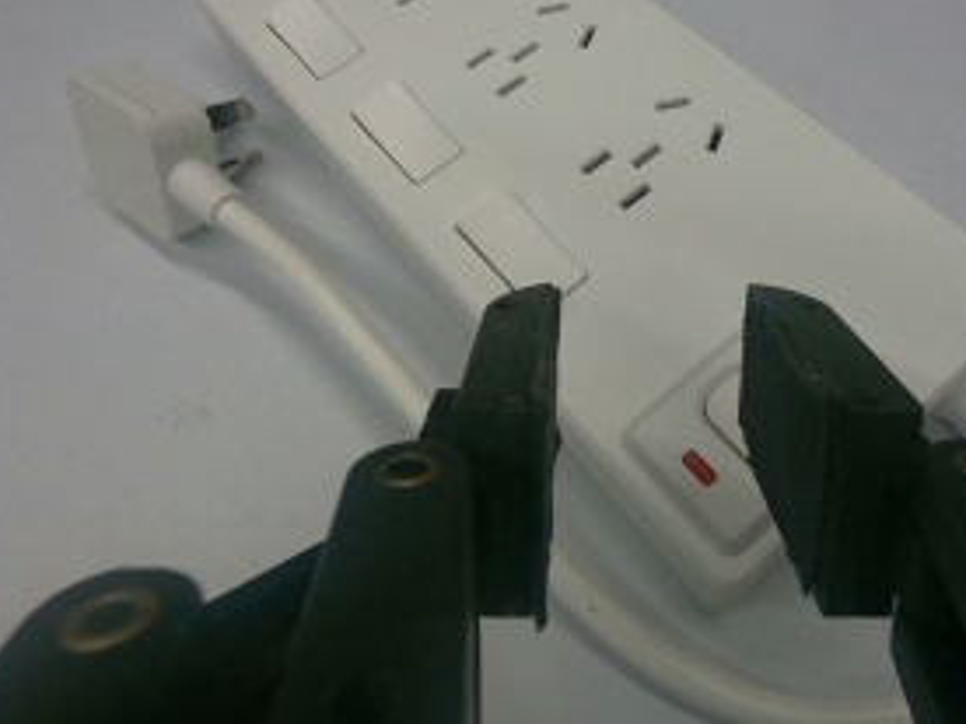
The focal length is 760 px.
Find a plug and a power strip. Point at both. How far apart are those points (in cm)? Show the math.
Plug: at (145, 120), depth ≈ 17.1 cm
Power strip: at (565, 152), depth ≈ 16.9 cm
Gap across the image ≈ 9.5 cm
Depth gap = 17.1 - 16.9 = 0.2 cm
Distance = √(gap across the image² + depth gap²) = √(9.5² + 0.2²) = 9.5 cm
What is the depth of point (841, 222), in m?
0.15
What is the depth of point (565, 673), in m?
0.14
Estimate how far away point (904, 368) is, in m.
0.14
